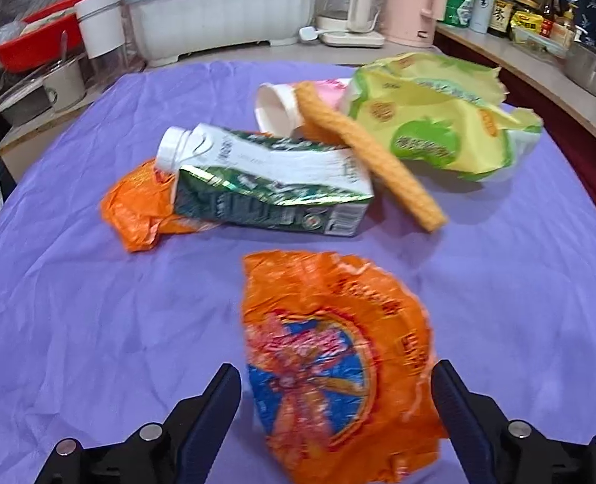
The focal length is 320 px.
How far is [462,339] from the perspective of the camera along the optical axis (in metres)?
0.17

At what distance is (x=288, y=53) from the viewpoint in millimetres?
569

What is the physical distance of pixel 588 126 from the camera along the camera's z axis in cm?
35.7

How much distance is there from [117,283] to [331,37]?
25.18 inches

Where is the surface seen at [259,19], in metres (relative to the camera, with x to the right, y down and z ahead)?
(-0.090, -0.454, 0.544)

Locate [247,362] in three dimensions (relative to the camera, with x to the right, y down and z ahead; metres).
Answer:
(-0.025, 0.057, 0.146)

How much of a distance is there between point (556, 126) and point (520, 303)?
534 mm

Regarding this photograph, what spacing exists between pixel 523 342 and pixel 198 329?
20.0cm

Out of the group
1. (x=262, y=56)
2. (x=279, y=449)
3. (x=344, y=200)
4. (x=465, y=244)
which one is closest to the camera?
(x=279, y=449)

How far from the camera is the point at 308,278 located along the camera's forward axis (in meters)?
0.16

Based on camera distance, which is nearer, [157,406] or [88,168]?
[157,406]

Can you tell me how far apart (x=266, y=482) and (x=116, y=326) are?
0.12 meters

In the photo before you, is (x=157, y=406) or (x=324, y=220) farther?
(x=324, y=220)

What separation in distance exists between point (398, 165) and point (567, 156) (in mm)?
564

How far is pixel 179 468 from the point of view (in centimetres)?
5.9

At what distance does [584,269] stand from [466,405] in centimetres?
24.0

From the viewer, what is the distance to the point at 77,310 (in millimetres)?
178

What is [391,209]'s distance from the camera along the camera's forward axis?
0.23 m

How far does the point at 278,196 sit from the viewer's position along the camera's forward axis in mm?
187

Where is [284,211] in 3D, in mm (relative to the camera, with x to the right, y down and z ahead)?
(-8, -18, 196)

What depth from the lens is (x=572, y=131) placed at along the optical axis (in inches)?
16.68

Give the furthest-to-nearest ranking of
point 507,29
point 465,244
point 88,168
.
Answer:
point 507,29 > point 88,168 > point 465,244

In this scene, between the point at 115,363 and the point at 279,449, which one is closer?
the point at 279,449
